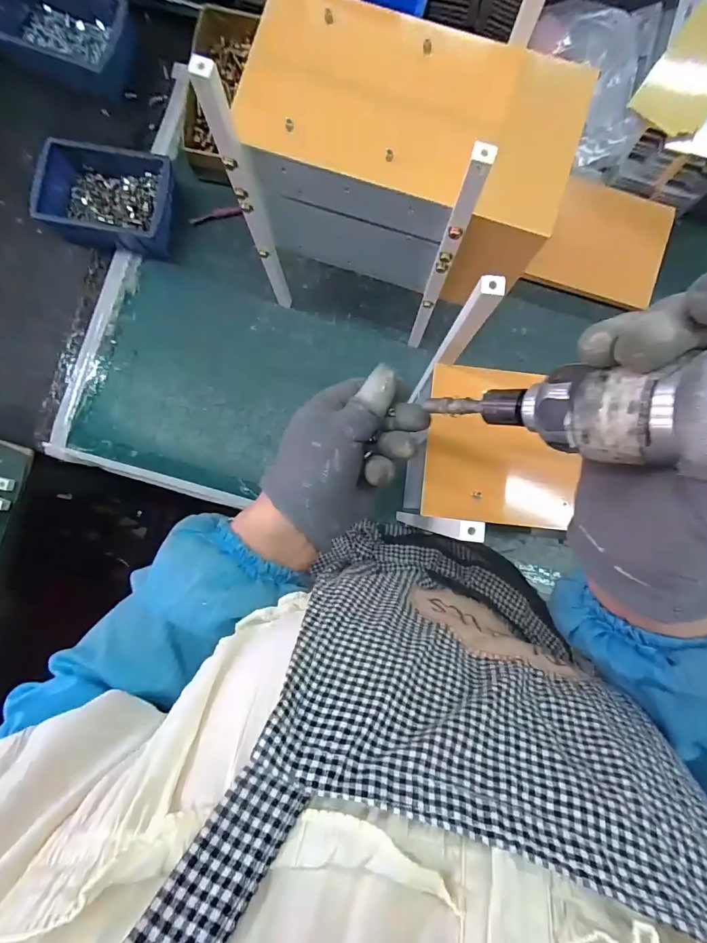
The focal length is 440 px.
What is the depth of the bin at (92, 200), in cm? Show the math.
Edges: (31, 186), (173, 210)
True span ≈ 16.6 cm
Apparent span = sqrt((173 - 31)^2 + (210 - 186)^2) = 144 px
Distance from the camera = focal length * true span / apparent span = 440 * 16.6 / 144 = 50.7 cm
